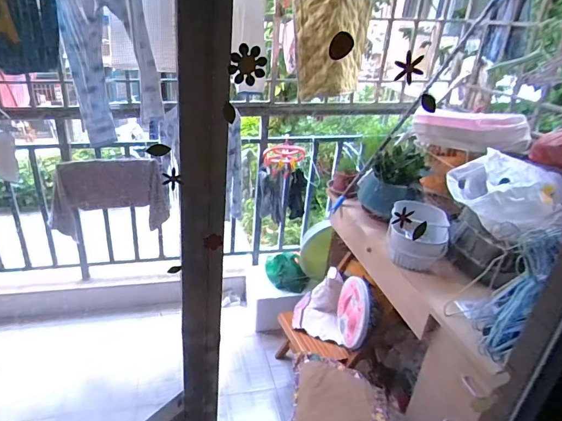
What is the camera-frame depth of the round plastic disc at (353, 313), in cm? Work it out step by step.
Edges: (356, 276), (351, 350)
Actual size across the view ≈ 31.5 cm
Apparent size = √((356 - 351)² + (350 - 276)²) = 74 px
Focal length ≈ 390 px
Distance from the camera = focal length × actual size / apparent size = 390 × 31.5 / 74 = 166.0 cm
